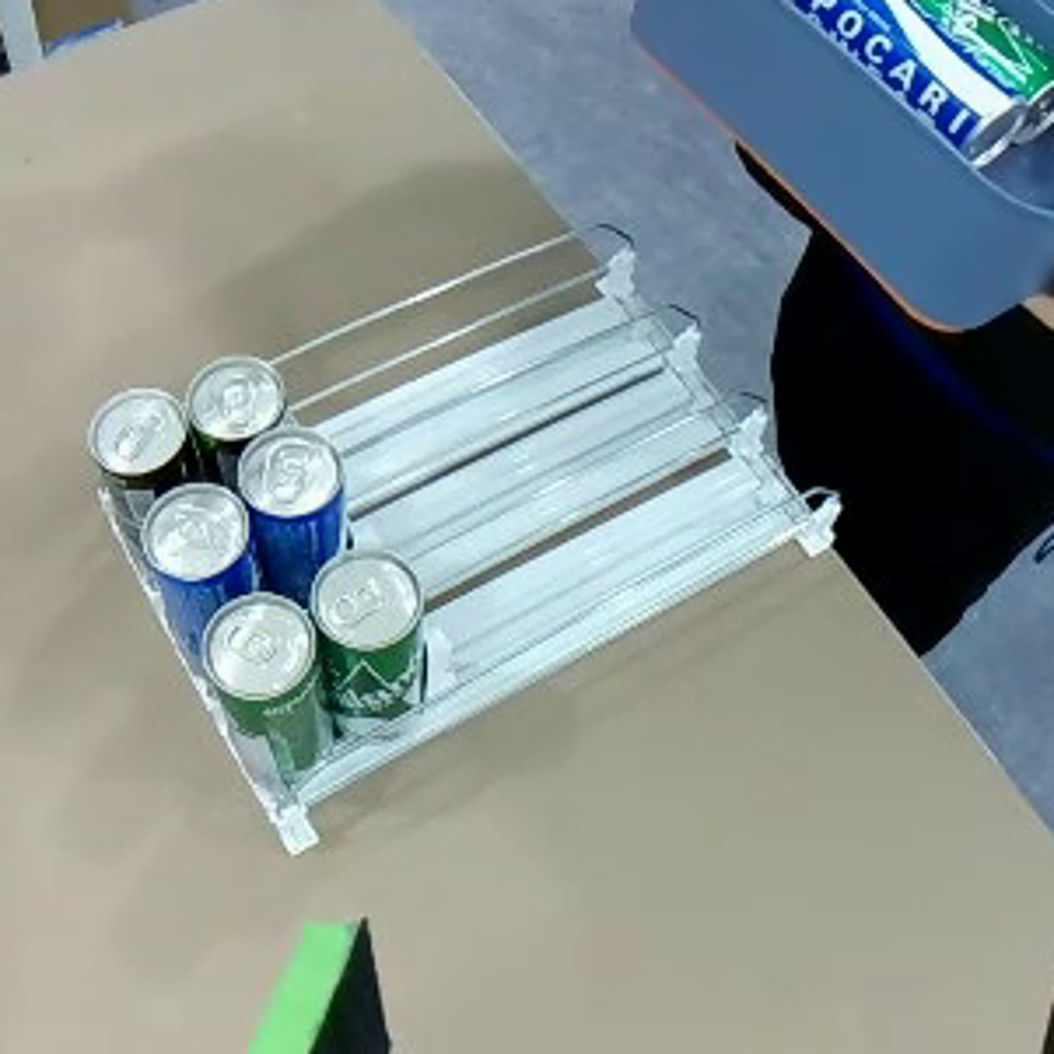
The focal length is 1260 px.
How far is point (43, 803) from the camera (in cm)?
62.6
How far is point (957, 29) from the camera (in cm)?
61.7
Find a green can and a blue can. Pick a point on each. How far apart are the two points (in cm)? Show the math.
Green can: pixel (365, 597), depth ≈ 56.5 cm
Blue can: pixel (194, 527), depth ≈ 56.1 cm
Gap in the image plane ≈ 9.1 cm
Depth gap = 56.5 - 56.1 = 0.4 cm
Total distance = √(gap in the image plane² + depth gap²) = √(9.1² + 0.4²) = 9.1 cm
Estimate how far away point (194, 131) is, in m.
0.85
